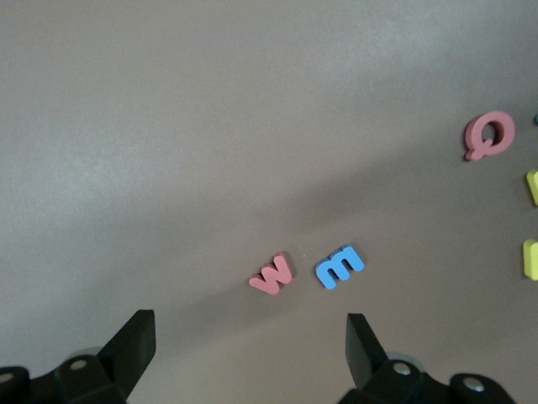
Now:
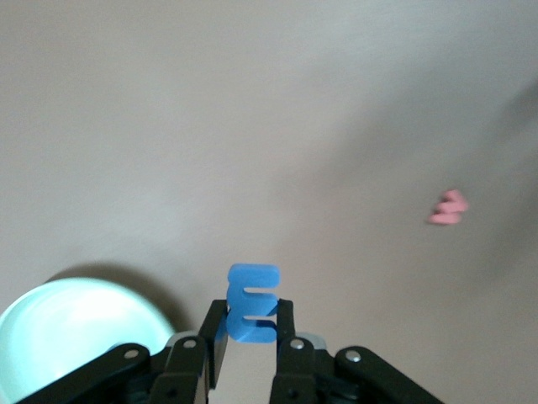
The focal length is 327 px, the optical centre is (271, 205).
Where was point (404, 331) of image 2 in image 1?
[194, 392]
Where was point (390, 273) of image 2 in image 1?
[191, 326]
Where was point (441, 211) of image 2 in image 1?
[263, 276]
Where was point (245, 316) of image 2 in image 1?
moved
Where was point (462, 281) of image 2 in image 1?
[272, 358]
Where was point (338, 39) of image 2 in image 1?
[188, 29]
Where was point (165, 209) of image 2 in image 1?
out of view
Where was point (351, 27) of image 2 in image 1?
[208, 20]
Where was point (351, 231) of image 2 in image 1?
[155, 267]
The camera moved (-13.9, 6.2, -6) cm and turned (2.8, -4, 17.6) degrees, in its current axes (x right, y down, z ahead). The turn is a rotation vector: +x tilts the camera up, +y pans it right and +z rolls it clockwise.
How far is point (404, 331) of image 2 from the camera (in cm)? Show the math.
In image 1: (194, 392)
Lens distortion: small
Without the rotation = (194, 392) rotated by (-2.8, 4, -17.6) degrees = (279, 424)
Parallax in x = 279 - 404 = -125 px
Pixels from centre = 279 - 271 = 8 px
Depth = (focal length * move right - pixels from centre * move ahead) / parallax = (327 * (-13.9) - 8 * (-6)) / (-125) = (-4545.3 - (-48)) / (-125) = -4497.3 / (-125) = 36.0 cm
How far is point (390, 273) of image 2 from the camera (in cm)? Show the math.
In image 1: (191, 326)
Lens distortion: small
Without the rotation = (191, 326) rotated by (-2.8, 4, -17.6) degrees = (256, 358)
Parallax in x = 256 - 390 = -134 px
Pixels from centre = 256 - 271 = -15 px
Depth = (focal length * move right - pixels from centre * move ahead) / parallax = (327 * (-13.9) - (-15) * (-6)) / (-134) = (-4545.3 - 90) / (-134) = -4635.3 / (-134) = 34.6 cm
